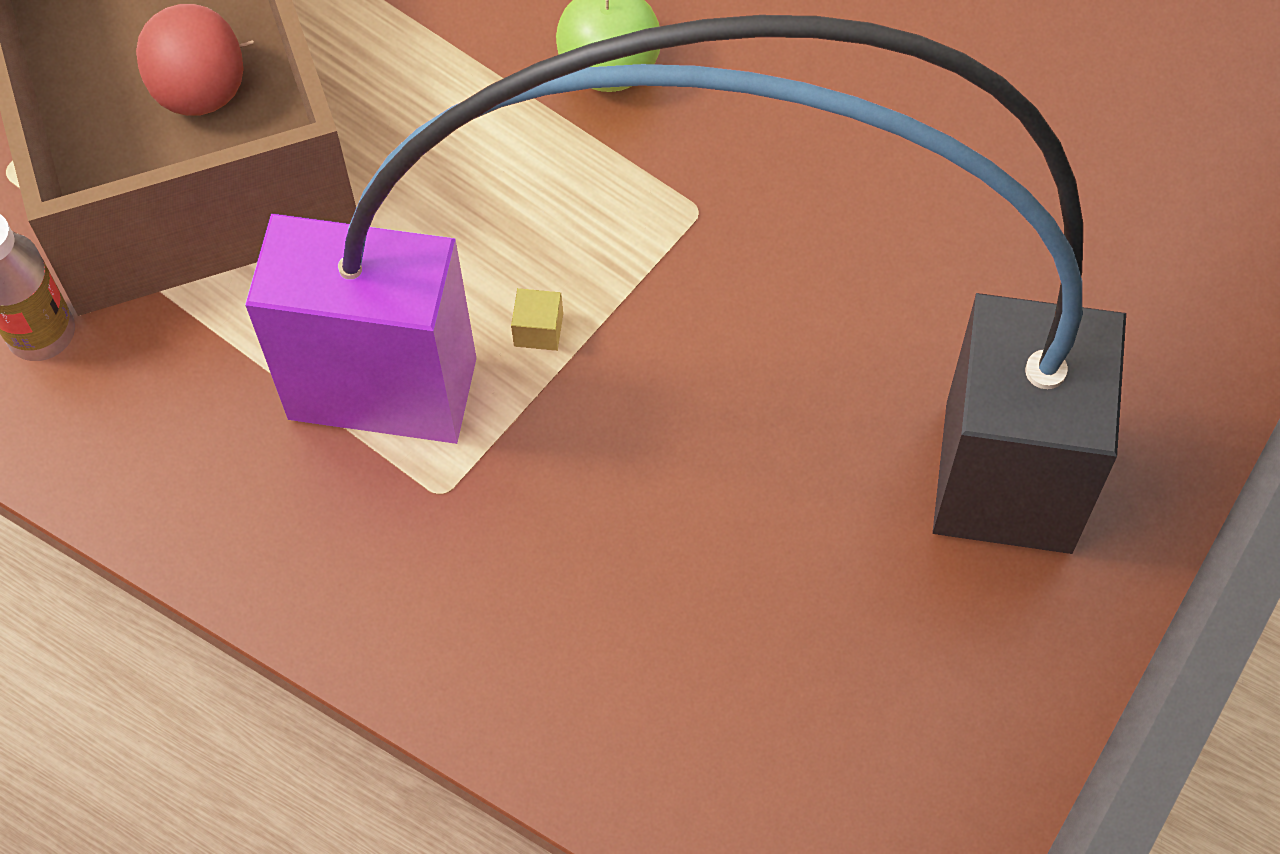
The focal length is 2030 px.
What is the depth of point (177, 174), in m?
1.282
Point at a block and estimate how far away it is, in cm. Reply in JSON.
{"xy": [537, 319], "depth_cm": 133.6}
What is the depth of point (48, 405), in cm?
134.7
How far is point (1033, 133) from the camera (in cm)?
103.5
